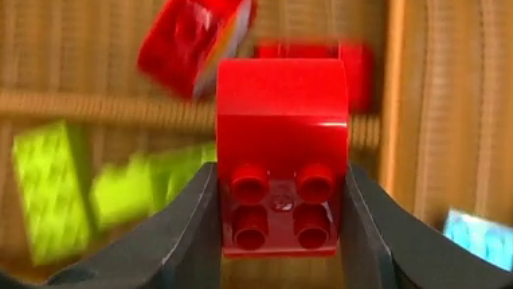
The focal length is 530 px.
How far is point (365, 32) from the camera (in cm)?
28.2
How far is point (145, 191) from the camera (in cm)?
25.6
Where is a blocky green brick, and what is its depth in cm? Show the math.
Pixel: (50, 153)
Endpoints: (44, 126), (69, 256)
Span in pixels = √((69 - 44)² + (256 - 126)²) = 132 px
Real span ≈ 6.9 cm
Distance = focal length × real span / span in pixels = 530 × 6.9 / 132 = 27.7 cm
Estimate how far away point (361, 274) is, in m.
0.102
